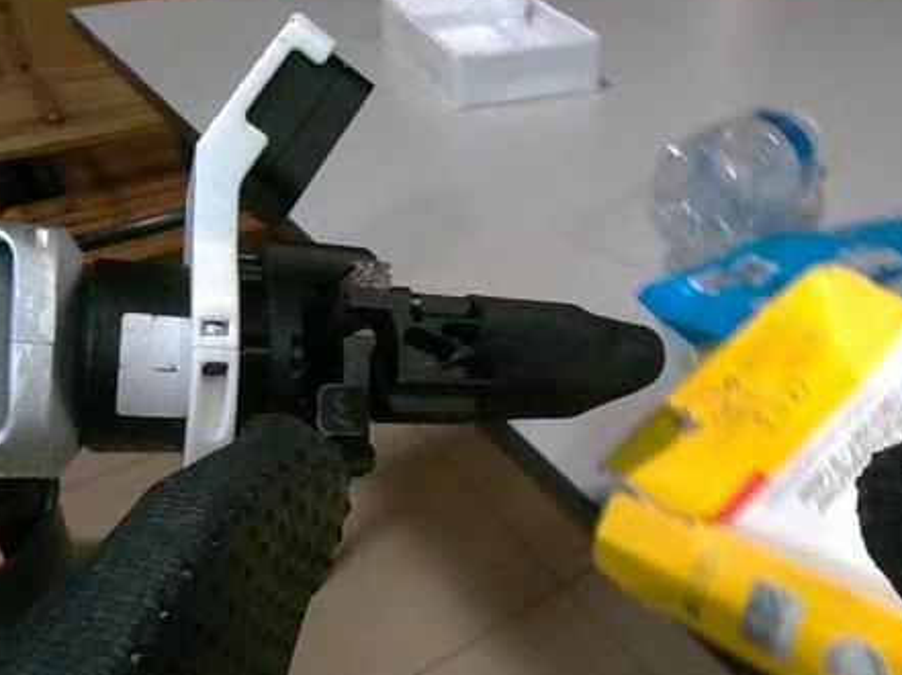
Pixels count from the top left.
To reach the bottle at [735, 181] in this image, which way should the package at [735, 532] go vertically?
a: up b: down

a

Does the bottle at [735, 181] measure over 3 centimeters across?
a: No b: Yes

b

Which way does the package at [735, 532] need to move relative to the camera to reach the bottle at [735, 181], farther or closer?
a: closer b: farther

b

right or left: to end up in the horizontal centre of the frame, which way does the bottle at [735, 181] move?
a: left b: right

a

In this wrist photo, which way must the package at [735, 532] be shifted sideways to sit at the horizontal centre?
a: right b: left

b

